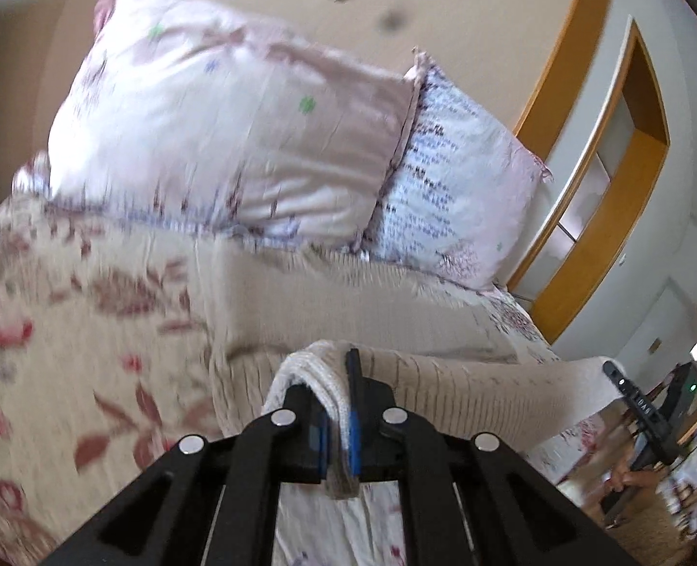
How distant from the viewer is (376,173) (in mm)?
476

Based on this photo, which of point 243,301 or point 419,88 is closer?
point 243,301

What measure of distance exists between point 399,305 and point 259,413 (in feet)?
0.99

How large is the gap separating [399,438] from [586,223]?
205.0cm

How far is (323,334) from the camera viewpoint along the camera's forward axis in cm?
32.5

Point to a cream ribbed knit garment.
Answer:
(462, 387)

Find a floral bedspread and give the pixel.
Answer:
(73, 347)

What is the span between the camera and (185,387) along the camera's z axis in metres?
0.20

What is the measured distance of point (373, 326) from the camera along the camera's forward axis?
15.06 inches

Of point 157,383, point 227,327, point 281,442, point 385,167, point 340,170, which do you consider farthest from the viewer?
point 385,167

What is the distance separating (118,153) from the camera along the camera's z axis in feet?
0.86

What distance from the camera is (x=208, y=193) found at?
34.1 centimetres

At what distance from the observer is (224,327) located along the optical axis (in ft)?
0.88

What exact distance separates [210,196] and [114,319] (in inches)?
7.92

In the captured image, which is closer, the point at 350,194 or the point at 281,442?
the point at 281,442

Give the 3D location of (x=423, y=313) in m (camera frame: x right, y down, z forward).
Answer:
(0.122, 0.049, 0.476)

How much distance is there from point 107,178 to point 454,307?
614 millimetres

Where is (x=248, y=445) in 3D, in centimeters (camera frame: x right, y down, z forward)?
(-2.5, 4.0, 6.3)

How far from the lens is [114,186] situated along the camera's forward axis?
0.28 meters
